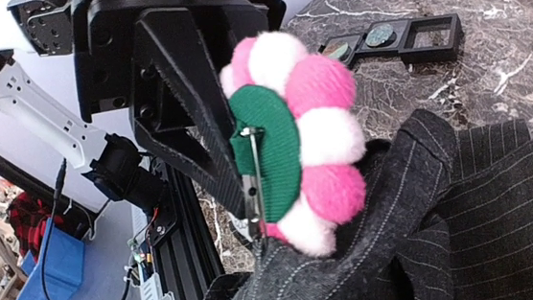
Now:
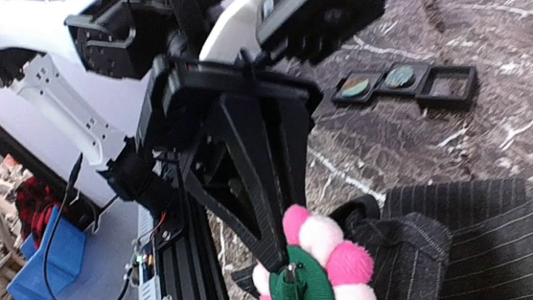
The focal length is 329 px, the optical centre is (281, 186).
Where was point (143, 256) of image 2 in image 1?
[141, 255]
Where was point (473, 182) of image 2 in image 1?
[471, 130]
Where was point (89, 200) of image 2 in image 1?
[83, 208]
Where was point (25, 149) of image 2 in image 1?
[13, 165]
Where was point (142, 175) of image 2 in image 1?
[128, 172]
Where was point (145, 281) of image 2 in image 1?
[145, 280]
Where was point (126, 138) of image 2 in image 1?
[106, 136]
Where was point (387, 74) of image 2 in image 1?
[367, 34]
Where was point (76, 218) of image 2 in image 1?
[72, 227]
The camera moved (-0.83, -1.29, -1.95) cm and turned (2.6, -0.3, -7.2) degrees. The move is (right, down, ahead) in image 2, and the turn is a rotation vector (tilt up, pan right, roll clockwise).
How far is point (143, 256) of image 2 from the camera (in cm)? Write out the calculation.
Same point in image 1: (141, 255)
Lens distortion: too large to triangulate
Depth ~ 51.9 cm
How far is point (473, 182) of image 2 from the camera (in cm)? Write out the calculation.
Same point in image 1: (471, 130)
Lens distortion: too large to triangulate
Depth ~ 26.5 cm
